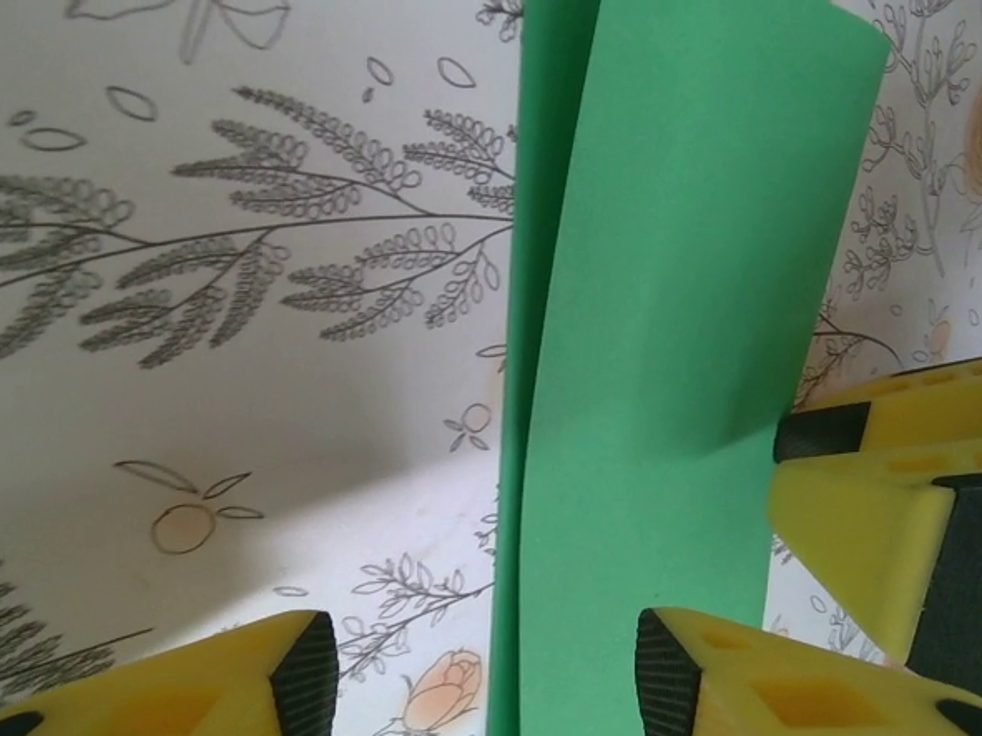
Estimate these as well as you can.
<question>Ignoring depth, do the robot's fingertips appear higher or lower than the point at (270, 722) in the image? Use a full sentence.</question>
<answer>In the image, the robot's fingertips appear higher than the point at (270, 722).</answer>
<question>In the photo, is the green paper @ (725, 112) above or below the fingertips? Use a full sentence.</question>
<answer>In the photo, the green paper @ (725, 112) is above the fingertips.</answer>
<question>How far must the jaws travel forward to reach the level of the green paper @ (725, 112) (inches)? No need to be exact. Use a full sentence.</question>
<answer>Moving straight along its axis, the tool tip reaches the level of the green paper @ (725, 112) after 3 in.</answer>
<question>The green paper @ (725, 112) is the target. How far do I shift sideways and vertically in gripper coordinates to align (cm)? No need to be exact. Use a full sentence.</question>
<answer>Aligning the claw with the green paper @ (725, 112) in gripper coordinates takes 5 cm right and 7 cm up.</answer>
